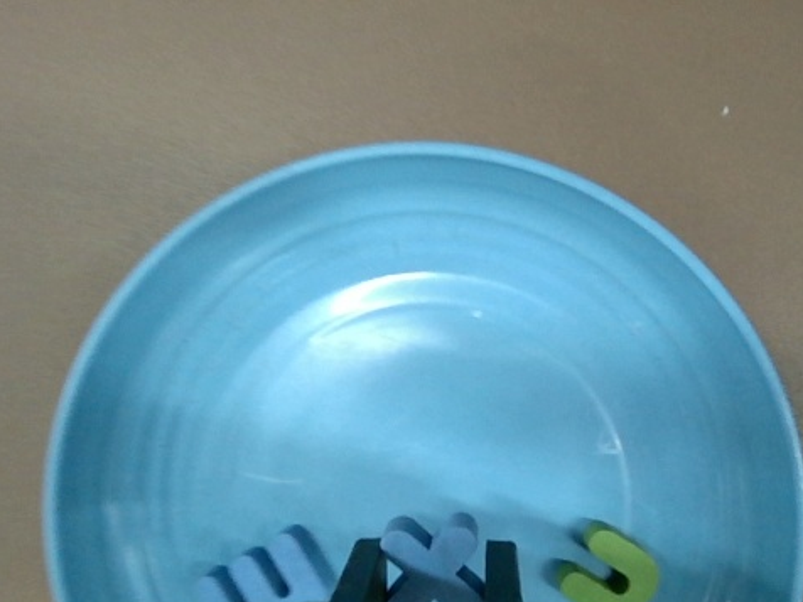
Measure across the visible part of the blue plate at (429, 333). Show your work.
Real size ≈ 18.8 cm
Opposite edges: (63, 399), (793, 428)
Size in pixels = √((793 − 63)² + (428 − 399)²) = 731 px
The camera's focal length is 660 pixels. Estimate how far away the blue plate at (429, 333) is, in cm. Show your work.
Depth = focal length × real size / size in pixels = 660 × 18.8 / 731 = 17.0 cm
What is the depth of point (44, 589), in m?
0.201
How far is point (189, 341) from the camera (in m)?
0.180
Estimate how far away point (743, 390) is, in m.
0.167
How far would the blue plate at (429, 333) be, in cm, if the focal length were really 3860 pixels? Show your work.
Depth = focal length × real size / size in pixels = 3860 × 18.8 / 731 = 99.3 cm
